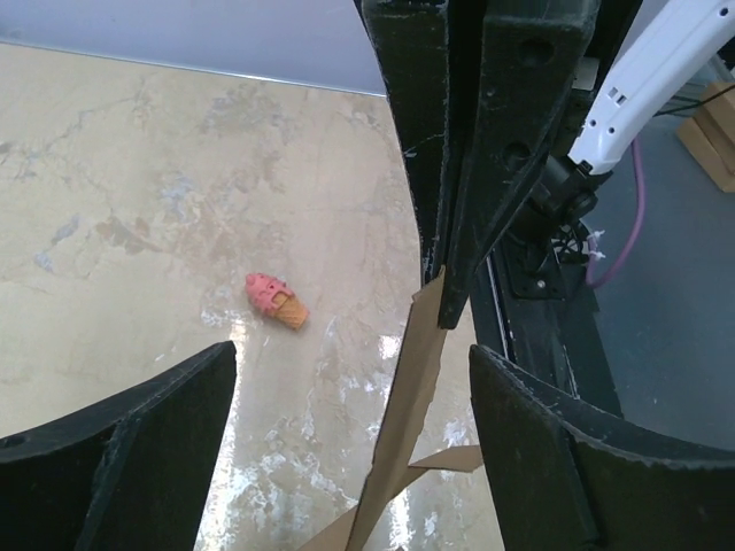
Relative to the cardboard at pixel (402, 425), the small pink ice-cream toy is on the left in the image.
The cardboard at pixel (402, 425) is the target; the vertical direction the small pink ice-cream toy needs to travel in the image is down.
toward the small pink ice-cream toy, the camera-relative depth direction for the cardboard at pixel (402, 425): farther
